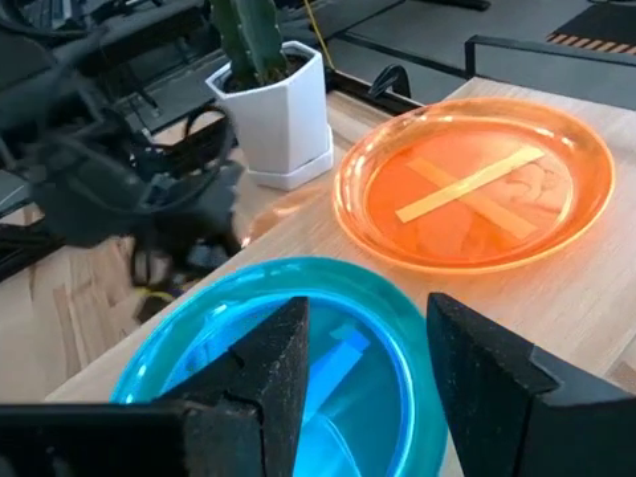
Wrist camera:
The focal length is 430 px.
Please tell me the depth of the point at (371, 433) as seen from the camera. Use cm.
About 16.4 centimetres.

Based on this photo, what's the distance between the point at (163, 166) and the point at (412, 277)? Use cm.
approx 54.2 centimetres

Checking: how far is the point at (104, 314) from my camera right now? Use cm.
50.2 centimetres from the camera.

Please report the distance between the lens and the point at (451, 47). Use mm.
About 2689 millimetres from the camera.

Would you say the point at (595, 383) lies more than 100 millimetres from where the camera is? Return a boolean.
False

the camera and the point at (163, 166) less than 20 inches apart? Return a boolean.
False

